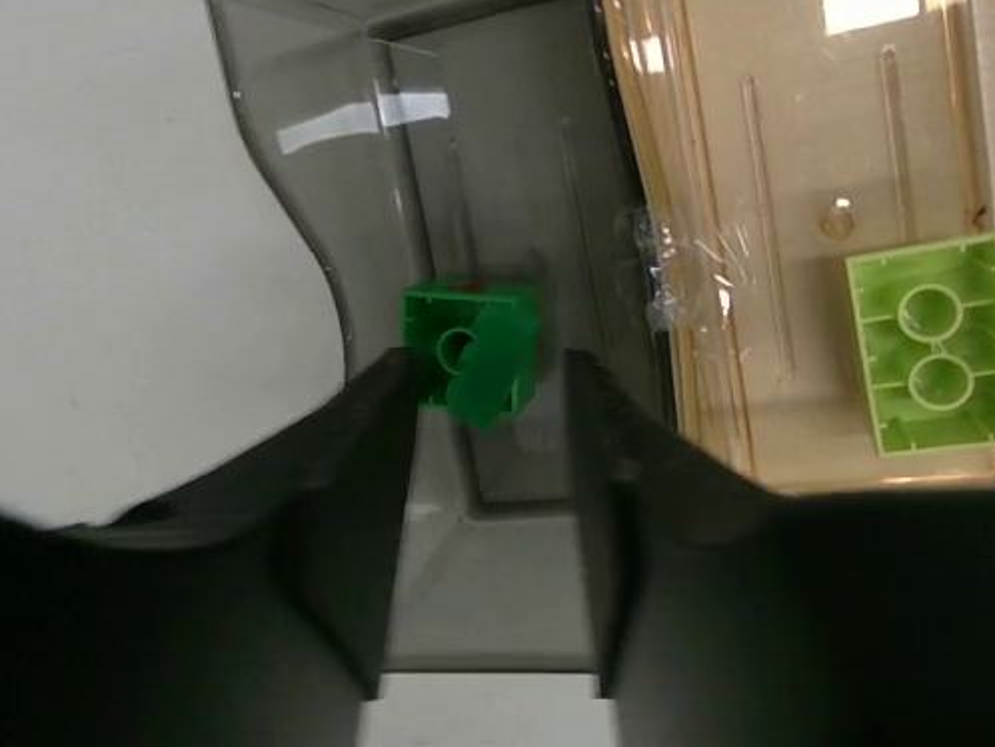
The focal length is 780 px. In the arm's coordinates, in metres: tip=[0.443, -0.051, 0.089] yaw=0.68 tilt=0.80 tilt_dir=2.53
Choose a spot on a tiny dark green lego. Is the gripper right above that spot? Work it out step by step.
Tiny dark green lego: pixel (474, 332)
Spot straight below the gripper: (568, 304)
Gap right in the picture: about -0.018 m
Gap up in the picture: about -0.003 m
Picture right, in the arm's axes = (cos(yaw), sin(yaw)) = (cos(0.68), sin(0.68)) = (0.778, 0.629)
Picture up, in the arm's axes = (-sin(yaw), cos(yaw)) = (-0.629, 0.778)
Move = gap right * picture right + gap up * picture up = -0.018 * (0.778, 0.629) + (-0.003) * (-0.629, 0.778) = (-0.012, -0.014) m
New position = tip + move = (0.443, -0.051) + (-0.012, -0.014) = (0.431, -0.065) m
Length of the move = sqrt((-0.012)^2 + (-0.014)^2) = 0.018 m
Lined up (within 0.02 m)? 0.018 < 0.02, so yes
